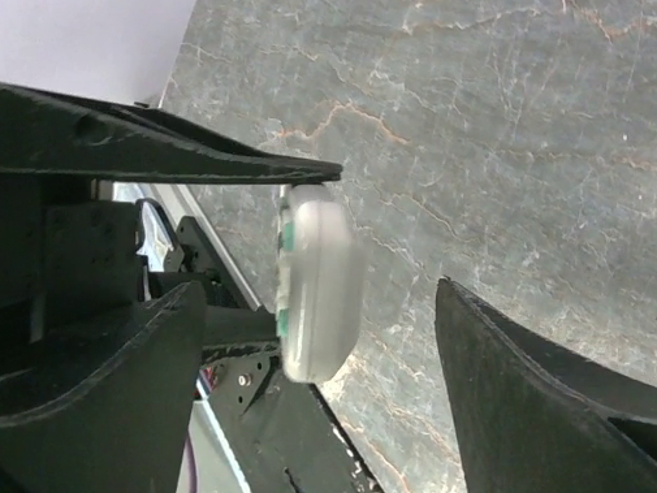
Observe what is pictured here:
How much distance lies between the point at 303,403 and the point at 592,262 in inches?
9.32

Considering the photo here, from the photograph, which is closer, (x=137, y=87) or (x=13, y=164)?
(x=13, y=164)

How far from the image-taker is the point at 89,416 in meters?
0.077

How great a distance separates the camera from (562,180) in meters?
0.282

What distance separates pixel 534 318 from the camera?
292 mm

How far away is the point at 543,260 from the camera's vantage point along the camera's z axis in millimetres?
289

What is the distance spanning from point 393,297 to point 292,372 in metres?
0.220

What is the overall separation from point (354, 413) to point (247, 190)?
214mm

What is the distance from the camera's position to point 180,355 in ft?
0.406

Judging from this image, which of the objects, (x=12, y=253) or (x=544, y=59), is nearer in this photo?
(x=12, y=253)

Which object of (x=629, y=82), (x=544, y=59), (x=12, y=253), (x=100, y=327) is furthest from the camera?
(x=544, y=59)

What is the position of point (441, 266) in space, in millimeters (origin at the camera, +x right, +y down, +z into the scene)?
(67, 11, 335)

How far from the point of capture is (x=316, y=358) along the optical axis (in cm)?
14.5

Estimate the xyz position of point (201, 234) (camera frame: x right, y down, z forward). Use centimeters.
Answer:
(-12.2, -1.1, 53.8)

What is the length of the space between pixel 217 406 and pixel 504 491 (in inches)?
17.25

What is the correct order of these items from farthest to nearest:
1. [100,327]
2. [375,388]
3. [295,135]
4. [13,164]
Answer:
[295,135] → [375,388] → [100,327] → [13,164]

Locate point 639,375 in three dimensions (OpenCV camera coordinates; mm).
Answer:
(139, 58, 253)

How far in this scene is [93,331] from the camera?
0.588 feet

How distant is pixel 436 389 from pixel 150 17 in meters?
0.521

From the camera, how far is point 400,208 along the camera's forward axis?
14.22 inches

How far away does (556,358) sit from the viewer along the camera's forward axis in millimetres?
91

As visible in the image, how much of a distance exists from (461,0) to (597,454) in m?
0.322

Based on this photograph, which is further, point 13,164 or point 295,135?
point 295,135
